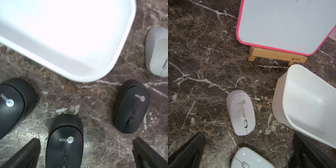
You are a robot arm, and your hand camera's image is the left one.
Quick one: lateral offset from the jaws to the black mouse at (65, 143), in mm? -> Left: 30 mm.
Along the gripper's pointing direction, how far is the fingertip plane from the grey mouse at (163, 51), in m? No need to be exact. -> 0.14 m.
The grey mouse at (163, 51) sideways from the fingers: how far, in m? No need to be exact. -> Right: 0.15 m.
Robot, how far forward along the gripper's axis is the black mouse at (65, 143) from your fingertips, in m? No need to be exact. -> 0.03 m.
